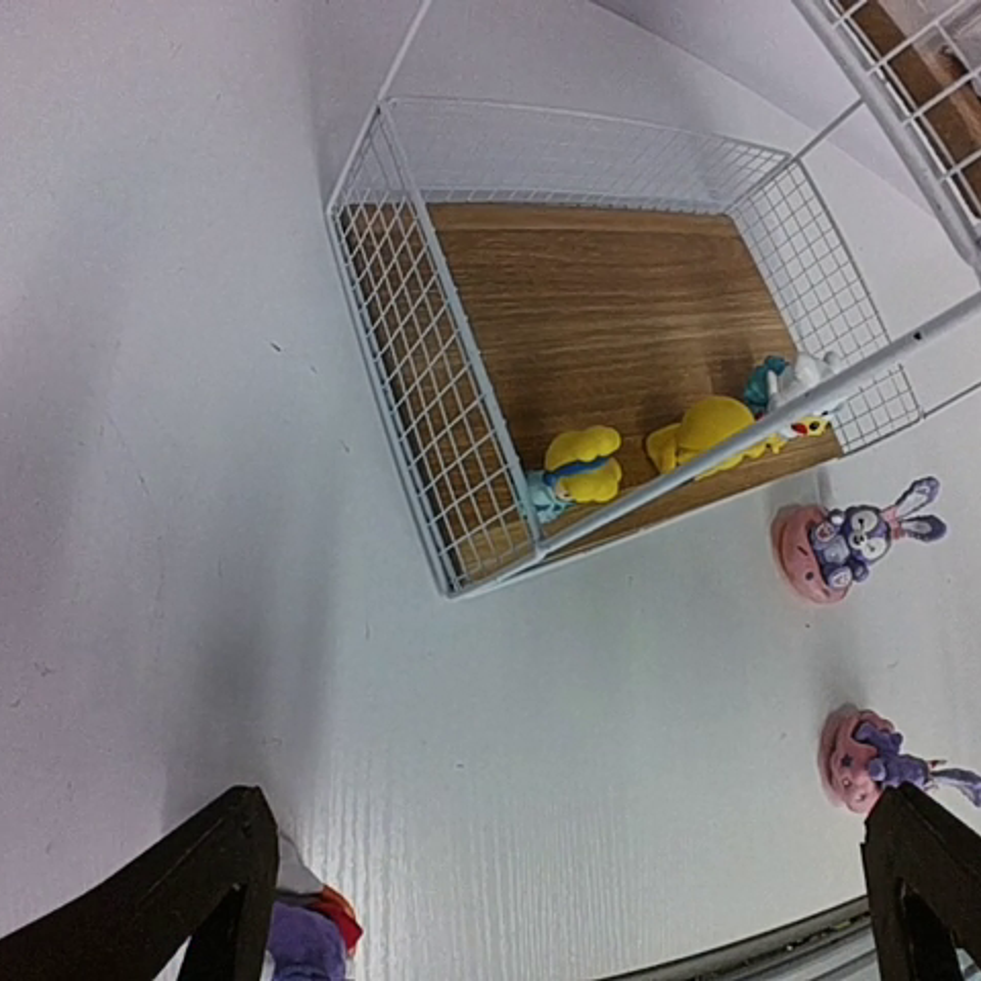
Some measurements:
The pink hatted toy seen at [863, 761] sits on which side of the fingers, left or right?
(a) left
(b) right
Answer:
b
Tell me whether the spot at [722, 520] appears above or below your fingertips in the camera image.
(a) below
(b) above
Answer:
b
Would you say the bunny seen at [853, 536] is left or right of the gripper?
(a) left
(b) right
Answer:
b
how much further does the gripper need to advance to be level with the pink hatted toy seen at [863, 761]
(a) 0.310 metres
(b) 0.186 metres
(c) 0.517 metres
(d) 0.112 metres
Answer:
b
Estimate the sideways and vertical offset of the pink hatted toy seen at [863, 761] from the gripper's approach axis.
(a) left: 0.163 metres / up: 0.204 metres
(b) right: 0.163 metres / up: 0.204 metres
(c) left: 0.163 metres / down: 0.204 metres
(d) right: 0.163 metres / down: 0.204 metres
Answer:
d
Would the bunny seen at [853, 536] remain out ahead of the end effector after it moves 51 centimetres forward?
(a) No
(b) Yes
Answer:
a
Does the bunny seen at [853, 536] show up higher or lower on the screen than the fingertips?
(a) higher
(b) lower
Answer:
a
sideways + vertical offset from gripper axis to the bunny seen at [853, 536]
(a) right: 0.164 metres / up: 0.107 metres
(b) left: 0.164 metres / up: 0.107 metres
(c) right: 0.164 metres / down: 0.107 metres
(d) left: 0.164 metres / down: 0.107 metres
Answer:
c
